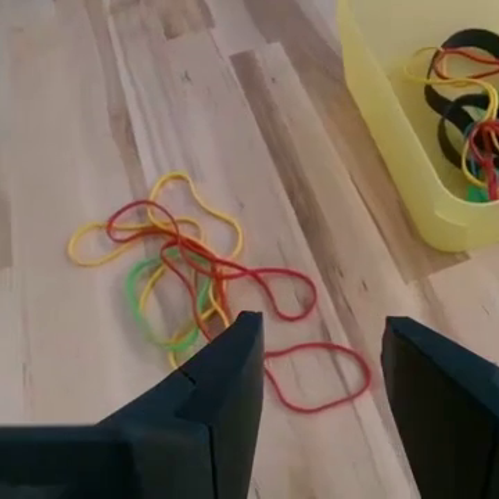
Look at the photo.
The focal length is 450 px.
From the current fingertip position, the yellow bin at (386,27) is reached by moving 60 millimeters to the right, 93 millimeters up and 257 millimeters forward.
